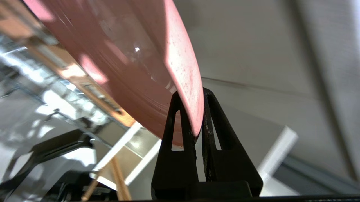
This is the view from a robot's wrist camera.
Input: Could you estimate how far the surface at (47, 137) is from the camera? No need to be exact.
Output: About 0.80 metres.
Input: Not the pixel distance, the real one: how far is the surface at (86, 177) from the surface at (47, 137)? No need to be exact.
Output: About 0.30 metres.
Input: Could you check if the surface at (86, 177) is closer to the camera than 0.5 metres?
Output: No.
